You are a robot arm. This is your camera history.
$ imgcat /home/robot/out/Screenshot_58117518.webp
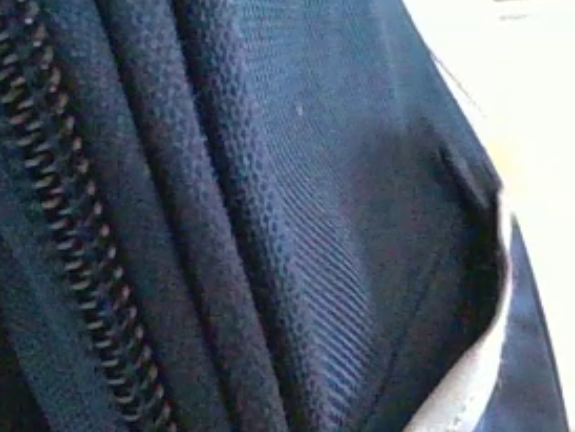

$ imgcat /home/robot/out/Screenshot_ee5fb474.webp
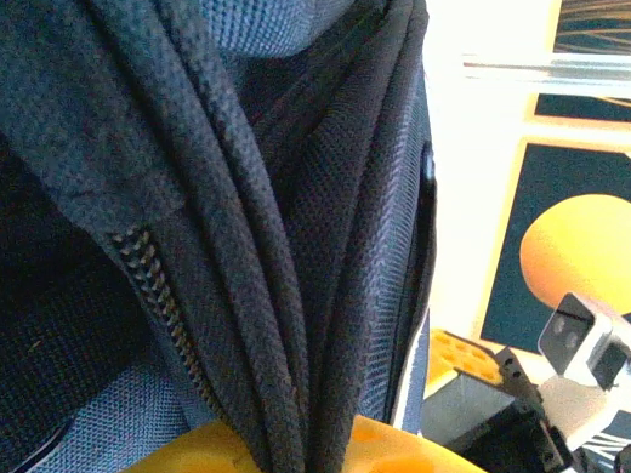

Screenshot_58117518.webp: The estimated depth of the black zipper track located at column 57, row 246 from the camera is 2.6 inches.
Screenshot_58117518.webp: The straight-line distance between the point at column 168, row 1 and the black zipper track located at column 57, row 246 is 0.9 inches.
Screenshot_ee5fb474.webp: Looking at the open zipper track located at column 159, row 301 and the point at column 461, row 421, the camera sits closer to the open zipper track located at column 159, row 301.
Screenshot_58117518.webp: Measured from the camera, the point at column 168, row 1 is 2.8 inches away.
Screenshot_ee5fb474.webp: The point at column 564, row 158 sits 28.8 inches from the camera.
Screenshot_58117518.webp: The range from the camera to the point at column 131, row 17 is 2.6 inches.
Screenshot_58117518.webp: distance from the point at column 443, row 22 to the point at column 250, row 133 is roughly 21.7 inches
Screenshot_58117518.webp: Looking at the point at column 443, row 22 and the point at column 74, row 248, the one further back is the point at column 443, row 22.
